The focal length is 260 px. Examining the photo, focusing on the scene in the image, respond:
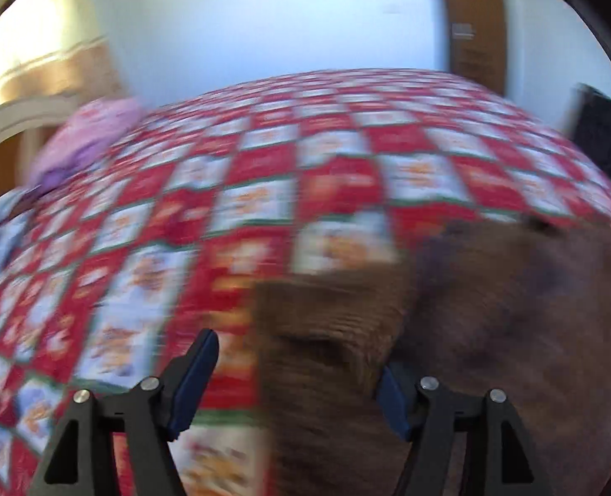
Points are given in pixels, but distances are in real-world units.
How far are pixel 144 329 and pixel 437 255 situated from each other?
0.772 feet

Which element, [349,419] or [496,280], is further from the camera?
[496,280]

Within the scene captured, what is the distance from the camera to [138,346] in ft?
0.53

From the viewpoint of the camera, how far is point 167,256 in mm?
231

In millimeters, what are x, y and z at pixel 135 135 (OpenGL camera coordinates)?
(-564, 396, -664)

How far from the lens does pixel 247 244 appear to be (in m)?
0.23

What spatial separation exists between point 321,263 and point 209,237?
4.72 inches

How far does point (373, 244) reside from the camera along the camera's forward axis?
0.656 feet

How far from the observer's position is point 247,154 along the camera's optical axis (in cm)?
36.4

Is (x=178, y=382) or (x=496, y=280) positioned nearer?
(x=178, y=382)

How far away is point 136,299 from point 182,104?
3.335ft

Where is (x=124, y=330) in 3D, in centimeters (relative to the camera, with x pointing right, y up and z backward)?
(-15.5, -6.9, -16.9)

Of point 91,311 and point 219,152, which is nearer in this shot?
point 91,311

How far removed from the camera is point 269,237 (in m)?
0.23

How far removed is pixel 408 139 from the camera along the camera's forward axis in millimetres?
313

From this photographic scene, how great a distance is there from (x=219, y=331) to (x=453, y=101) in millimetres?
708

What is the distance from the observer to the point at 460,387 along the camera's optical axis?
107 millimetres

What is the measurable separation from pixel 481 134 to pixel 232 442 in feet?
1.77

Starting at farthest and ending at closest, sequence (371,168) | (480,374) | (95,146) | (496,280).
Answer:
(95,146), (371,168), (496,280), (480,374)

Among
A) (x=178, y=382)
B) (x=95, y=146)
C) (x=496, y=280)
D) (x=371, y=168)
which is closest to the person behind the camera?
(x=178, y=382)

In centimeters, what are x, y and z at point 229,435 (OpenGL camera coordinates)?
(-4.4, -11.0, -11.6)

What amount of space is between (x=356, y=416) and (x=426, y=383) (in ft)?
0.19

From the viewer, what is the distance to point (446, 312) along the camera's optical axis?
135 millimetres
